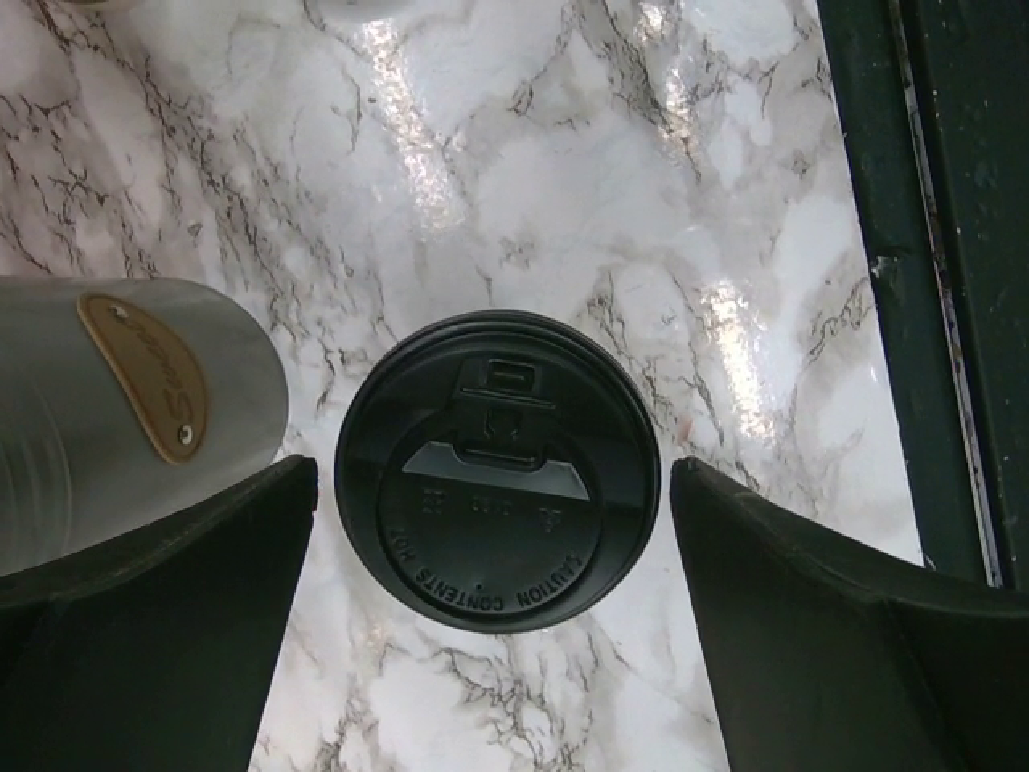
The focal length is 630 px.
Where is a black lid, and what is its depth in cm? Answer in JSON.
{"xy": [499, 465], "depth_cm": 16.2}
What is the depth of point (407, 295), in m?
0.274
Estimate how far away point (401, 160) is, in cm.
26.5
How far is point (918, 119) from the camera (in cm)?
25.8
